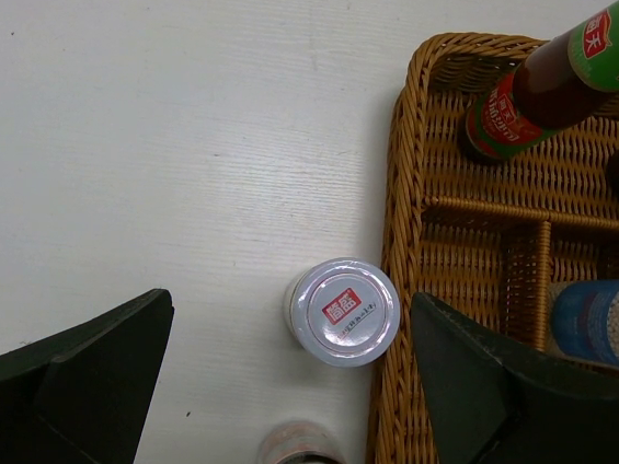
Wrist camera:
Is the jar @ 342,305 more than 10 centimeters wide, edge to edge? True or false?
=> False
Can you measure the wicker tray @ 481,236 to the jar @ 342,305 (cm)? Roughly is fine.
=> 17
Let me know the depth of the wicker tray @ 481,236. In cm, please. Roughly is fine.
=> 35
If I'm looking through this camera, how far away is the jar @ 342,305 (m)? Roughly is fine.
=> 0.24
